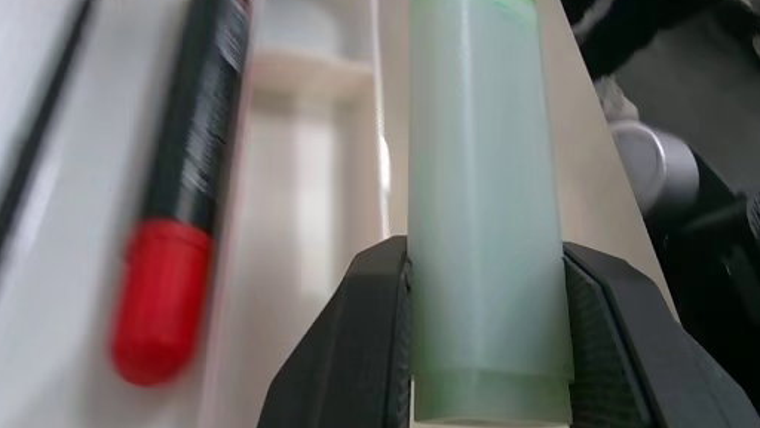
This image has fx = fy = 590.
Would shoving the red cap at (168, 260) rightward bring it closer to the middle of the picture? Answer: Yes.
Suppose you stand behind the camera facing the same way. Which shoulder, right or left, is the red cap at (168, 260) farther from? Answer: Right.
